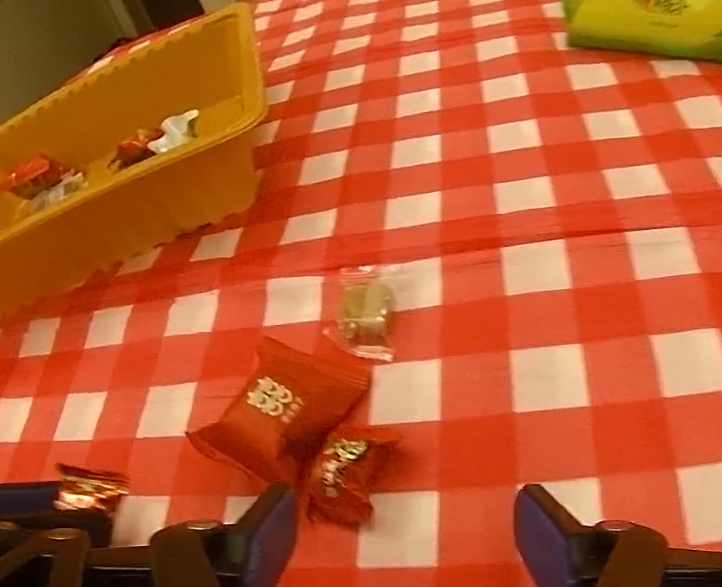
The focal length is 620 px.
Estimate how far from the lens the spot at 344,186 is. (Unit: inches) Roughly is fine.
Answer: About 13 in
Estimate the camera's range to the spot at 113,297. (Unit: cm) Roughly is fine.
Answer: About 33 cm
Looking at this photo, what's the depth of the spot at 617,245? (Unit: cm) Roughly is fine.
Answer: About 26 cm
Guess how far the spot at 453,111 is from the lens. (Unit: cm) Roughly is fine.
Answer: About 37 cm
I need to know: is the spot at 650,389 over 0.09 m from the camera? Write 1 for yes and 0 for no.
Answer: 1
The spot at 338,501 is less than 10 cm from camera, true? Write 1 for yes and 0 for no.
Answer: 0
